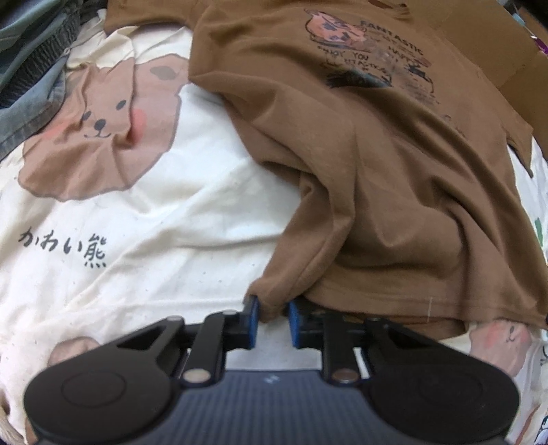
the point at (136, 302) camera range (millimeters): 153
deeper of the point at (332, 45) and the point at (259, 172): point at (332, 45)
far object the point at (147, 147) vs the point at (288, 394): point at (147, 147)
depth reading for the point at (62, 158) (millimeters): 153
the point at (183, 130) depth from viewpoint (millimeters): 180
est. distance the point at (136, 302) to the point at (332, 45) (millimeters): 323
